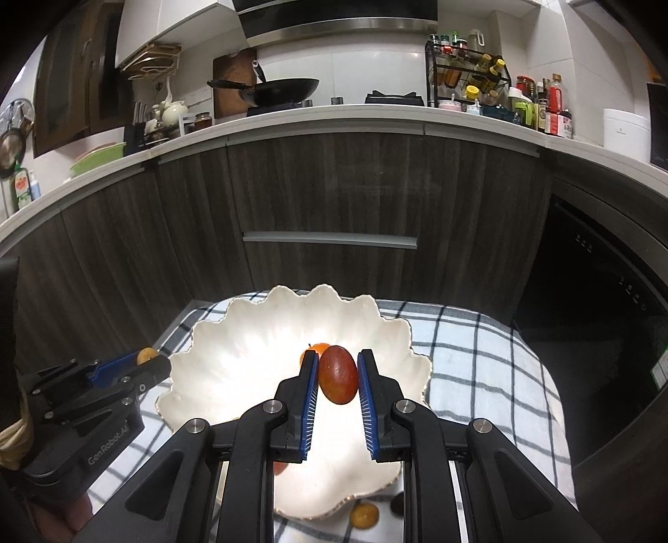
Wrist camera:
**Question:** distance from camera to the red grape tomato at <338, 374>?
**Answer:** 10.7 cm.

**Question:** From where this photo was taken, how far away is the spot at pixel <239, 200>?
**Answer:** 77.7 cm.

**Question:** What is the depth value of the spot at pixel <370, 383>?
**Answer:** 8.8 cm.

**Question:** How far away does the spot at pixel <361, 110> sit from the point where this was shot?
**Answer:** 53.7 cm.

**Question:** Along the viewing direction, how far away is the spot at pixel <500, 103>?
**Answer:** 65.2 cm.

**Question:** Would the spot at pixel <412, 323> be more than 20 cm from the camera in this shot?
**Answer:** Yes.

